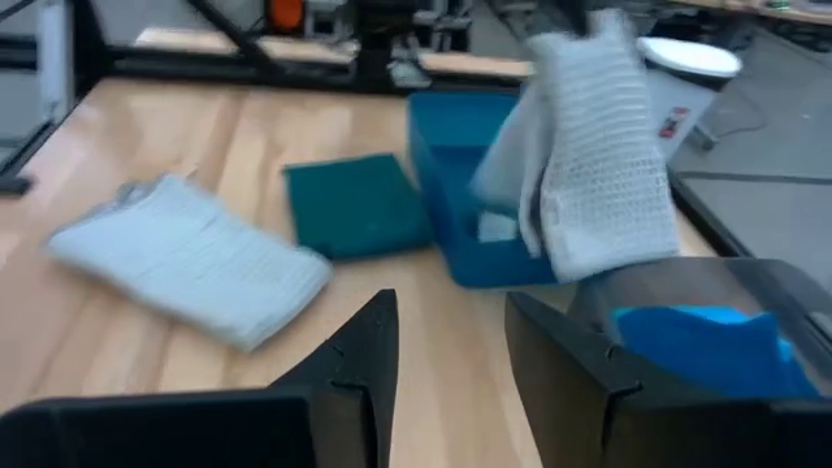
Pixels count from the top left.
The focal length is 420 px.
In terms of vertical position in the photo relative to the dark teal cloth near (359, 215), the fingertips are further down.
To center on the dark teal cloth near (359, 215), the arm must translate left.
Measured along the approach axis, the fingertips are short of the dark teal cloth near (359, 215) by 28.2 centimetres.
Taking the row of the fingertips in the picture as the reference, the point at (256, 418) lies below it.
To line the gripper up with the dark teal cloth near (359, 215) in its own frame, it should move 6.6 centimetres to the left and 6.6 centimetres down.
